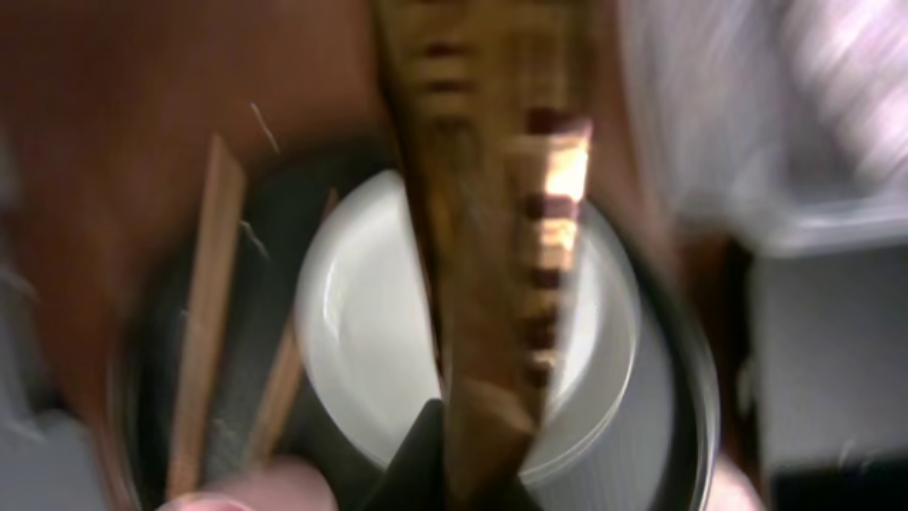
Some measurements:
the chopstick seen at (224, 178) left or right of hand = left
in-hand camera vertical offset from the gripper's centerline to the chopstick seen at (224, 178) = up: 0.3 centimetres
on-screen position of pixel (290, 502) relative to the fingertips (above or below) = below
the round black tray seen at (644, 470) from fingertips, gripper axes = right: 11.6 centimetres / down: 16.0 centimetres / forward: 12.4 centimetres
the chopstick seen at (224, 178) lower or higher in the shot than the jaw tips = higher
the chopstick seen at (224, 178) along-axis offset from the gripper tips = 18.1 centimetres
